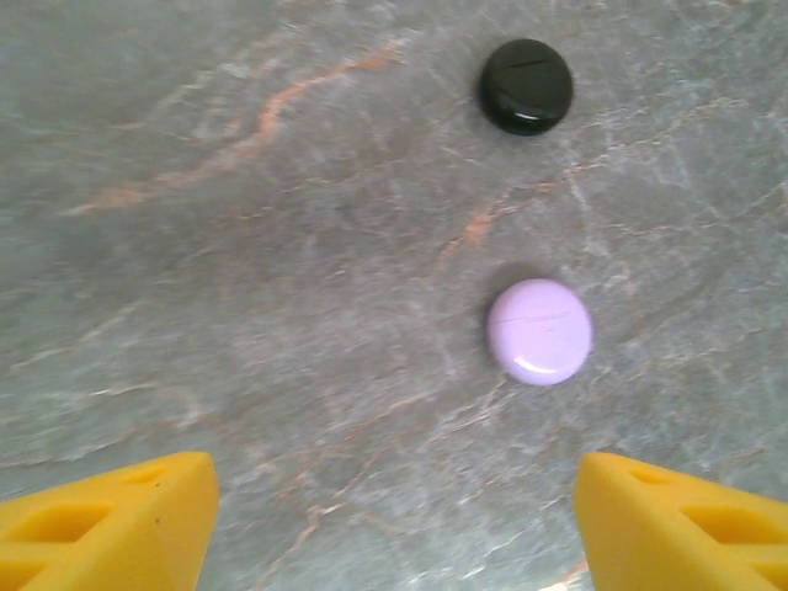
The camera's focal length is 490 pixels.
Which way should the round black case seen at (x=526, y=86) slide to reach the farther side edge of the photo, left or right?
Options: right | left
left
Suppose I mirror this picture across its horizontal axis. Would the round black case seen at (x=526, y=86) then appear on the left or right?
Options: left | right
right
